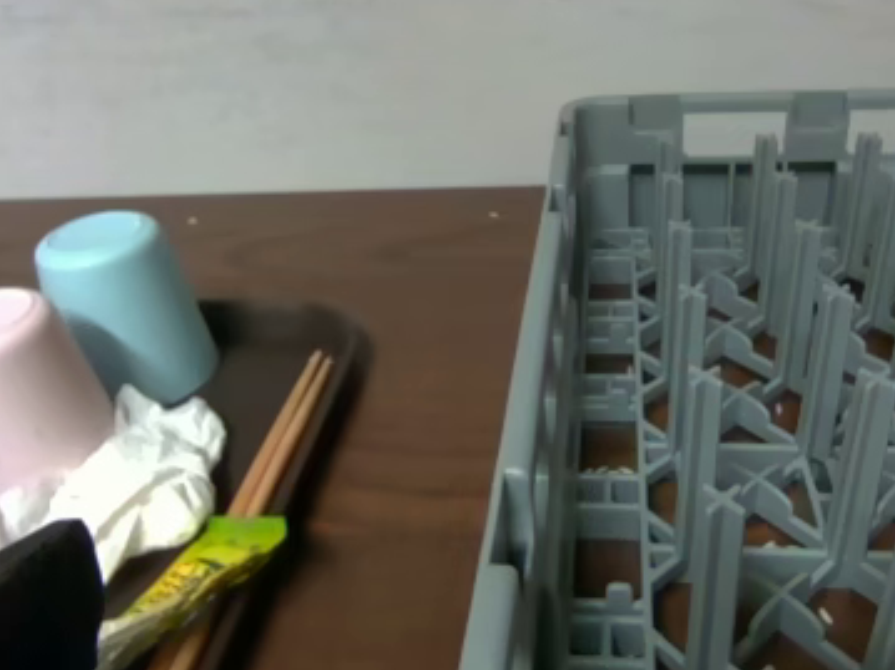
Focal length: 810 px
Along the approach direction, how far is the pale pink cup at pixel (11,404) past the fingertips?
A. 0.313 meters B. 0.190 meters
B
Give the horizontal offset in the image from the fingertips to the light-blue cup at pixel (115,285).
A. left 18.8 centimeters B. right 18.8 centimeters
A
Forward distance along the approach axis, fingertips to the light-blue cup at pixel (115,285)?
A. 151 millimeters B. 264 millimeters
B
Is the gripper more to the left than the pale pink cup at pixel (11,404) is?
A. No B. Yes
A
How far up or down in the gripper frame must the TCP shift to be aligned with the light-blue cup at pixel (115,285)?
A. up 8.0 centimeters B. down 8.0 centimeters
B
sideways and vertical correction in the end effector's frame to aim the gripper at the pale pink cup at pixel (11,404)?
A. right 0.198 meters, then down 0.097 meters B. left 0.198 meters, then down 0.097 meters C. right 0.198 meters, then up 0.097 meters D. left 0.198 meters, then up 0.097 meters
B
